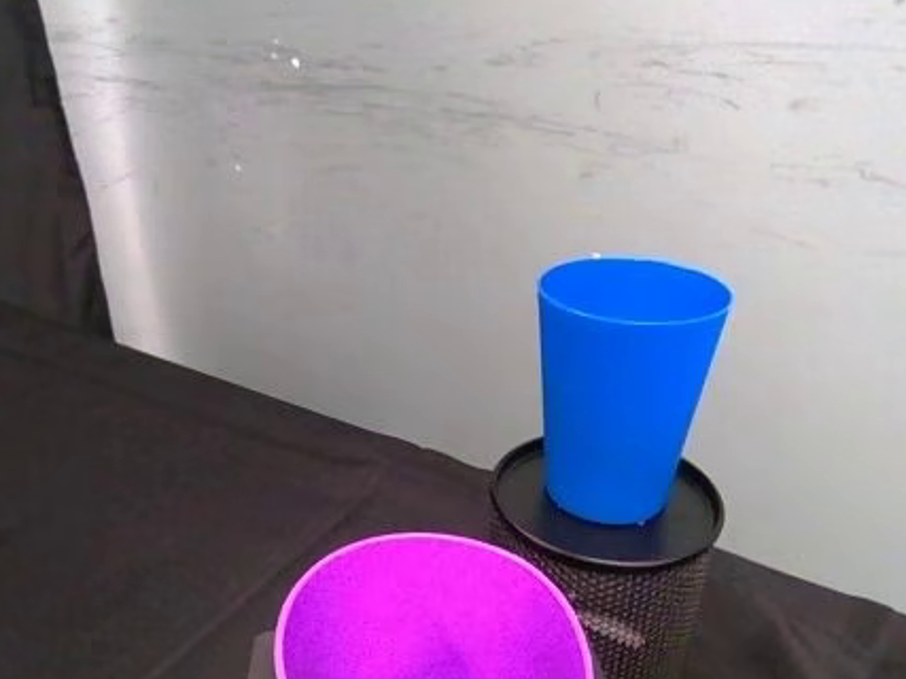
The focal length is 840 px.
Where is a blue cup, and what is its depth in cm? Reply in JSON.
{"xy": [629, 325], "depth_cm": 25.3}
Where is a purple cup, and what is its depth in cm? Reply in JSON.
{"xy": [431, 658], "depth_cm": 16.7}
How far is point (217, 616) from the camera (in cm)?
39.3
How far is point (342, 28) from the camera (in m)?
0.769
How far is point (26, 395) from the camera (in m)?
0.588
